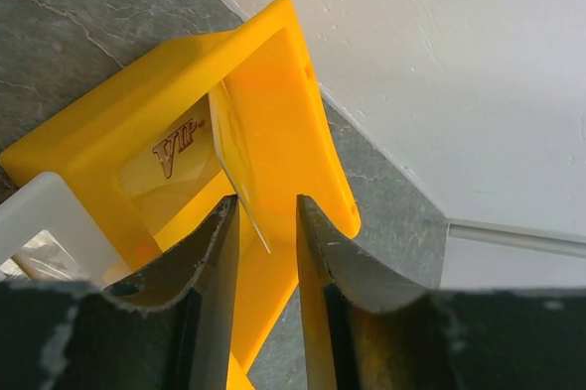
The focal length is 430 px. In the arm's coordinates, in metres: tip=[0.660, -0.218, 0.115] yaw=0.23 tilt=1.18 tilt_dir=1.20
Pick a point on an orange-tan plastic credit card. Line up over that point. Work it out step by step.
Orange-tan plastic credit card: pixel (178, 162)
Going straight down, the gripper lands at: (109, 191)
Offset right in the picture ≈ 0.020 m
Offset up in the picture ≈ 0.013 m
Picture right, in the arm's axes = (cos(yaw), sin(yaw)) = (cos(0.23), sin(0.23)) = (0.974, 0.228)
Picture up, in the arm's axes = (-sin(yaw), cos(yaw)) = (-0.228, 0.974)
Move = offset right · picture right + offset up · picture up = 0.020 · (0.974, 0.228) + 0.013 · (-0.228, 0.974) = (0.017, 0.017) m
Target = tip + move = (0.660, -0.218) + (0.017, 0.017) = (0.677, -0.201) m
Distance to move = √(0.017² + 0.017²) = 0.024 m
Already lined up (within 0.02 m)? 0.024 ≥ 0.02, so no
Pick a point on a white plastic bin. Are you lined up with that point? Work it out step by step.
White plastic bin: pixel (34, 211)
Going straight down, the gripper lands at: (109, 191)
Offset right in the picture ≈ -0.070 m
Offset up in the picture ≈ 0.005 m, after correcting for the viewing angle (in raw pixels, the point is below the landing spot)
Picture right, in the arm's axes = (cos(yaw), sin(yaw)) = (cos(0.23), sin(0.23)) = (0.974, 0.228)
Picture up, in the arm's axes = (-sin(yaw), cos(yaw)) = (-0.228, 0.974)
Move = offset right · picture right + offset up · picture up = -0.070 · (0.974, 0.228) + 0.005 · (-0.228, 0.974) = (-0.069, -0.011) m
Target = tip + move = (0.660, -0.218) + (-0.069, -0.011) = (0.591, -0.229) m
Distance to move = √((-0.069)² + (-0.011)²) = 0.070 m
Lined up (within 0.02 m)? 0.070 ≥ 0.02, so no
